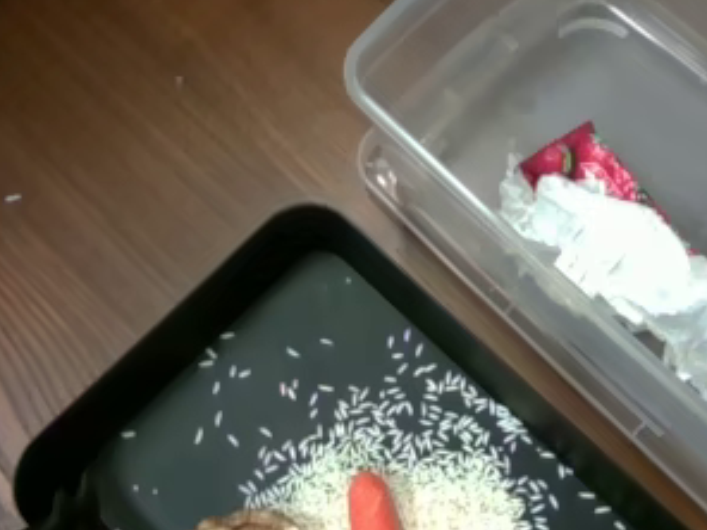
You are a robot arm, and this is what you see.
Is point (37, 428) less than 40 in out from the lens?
yes
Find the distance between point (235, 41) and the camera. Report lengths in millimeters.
458 mm
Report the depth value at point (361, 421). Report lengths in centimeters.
38 cm
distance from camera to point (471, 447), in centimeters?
36 cm
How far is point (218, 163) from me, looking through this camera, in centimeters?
43 cm
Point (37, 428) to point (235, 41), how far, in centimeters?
23 cm
